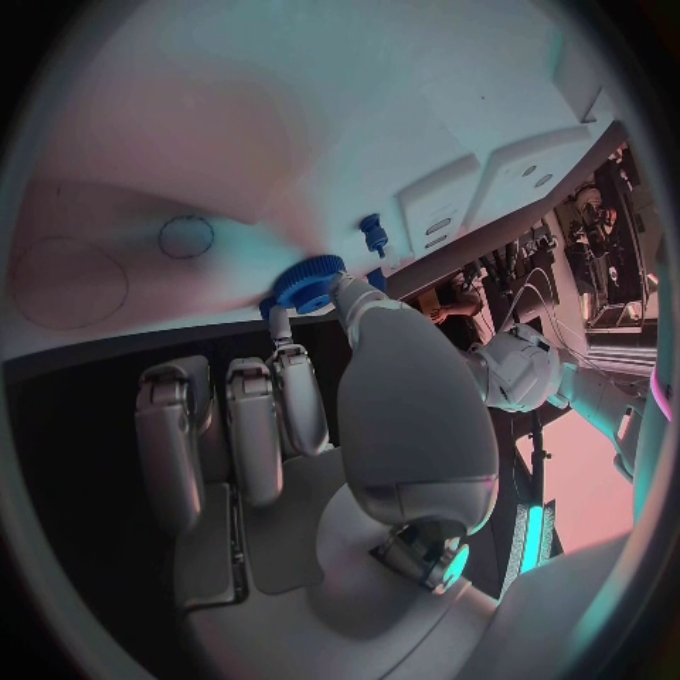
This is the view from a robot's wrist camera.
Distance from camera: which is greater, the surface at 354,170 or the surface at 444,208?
The surface at 444,208

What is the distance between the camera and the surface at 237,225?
Roughly 71 mm

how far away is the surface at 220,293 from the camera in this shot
Roughly 113 mm

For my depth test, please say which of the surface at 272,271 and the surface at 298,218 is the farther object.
The surface at 272,271

